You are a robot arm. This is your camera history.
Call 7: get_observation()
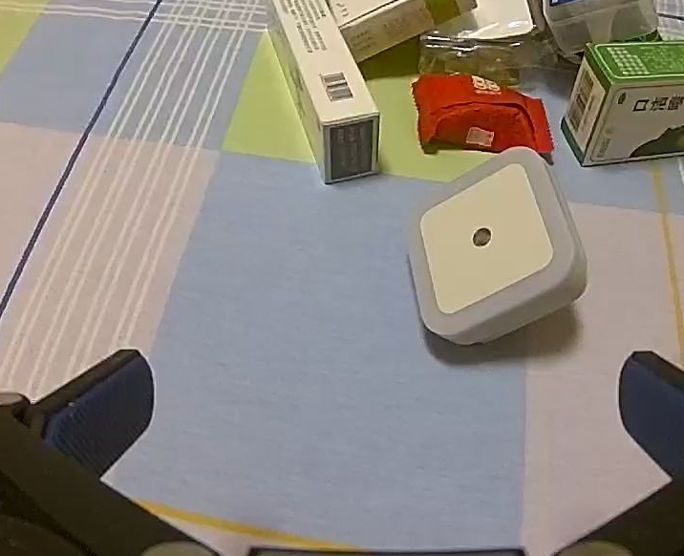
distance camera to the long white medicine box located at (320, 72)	31.7 centimeters
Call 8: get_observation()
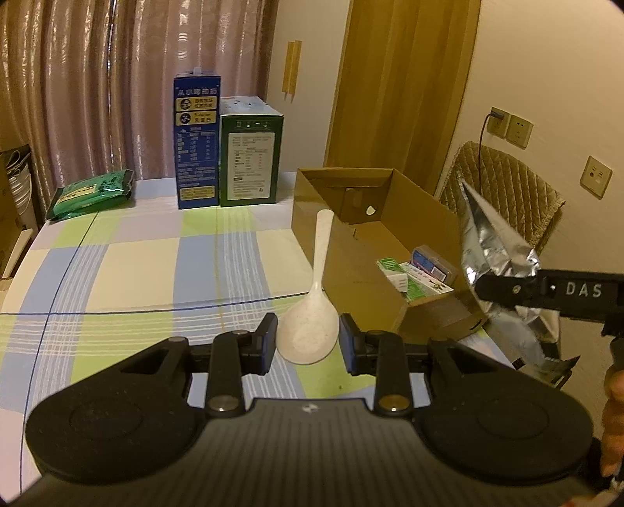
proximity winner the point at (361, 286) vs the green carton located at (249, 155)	The point at (361, 286)
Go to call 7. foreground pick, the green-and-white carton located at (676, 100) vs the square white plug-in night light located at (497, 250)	The square white plug-in night light
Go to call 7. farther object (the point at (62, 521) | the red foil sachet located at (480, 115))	The red foil sachet located at (480, 115)
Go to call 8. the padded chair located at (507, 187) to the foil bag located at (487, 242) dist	73.4 centimeters
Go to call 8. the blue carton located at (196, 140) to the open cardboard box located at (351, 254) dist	38.4 centimeters
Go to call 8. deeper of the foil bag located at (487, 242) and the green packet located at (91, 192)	The green packet
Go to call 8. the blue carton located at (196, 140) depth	51.1 centimeters
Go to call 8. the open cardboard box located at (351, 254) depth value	34.9 centimeters
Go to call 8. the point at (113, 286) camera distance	38.5 centimeters
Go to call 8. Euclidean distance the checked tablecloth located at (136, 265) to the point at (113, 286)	6.0 centimeters
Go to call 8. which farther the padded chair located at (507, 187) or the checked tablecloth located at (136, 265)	The padded chair
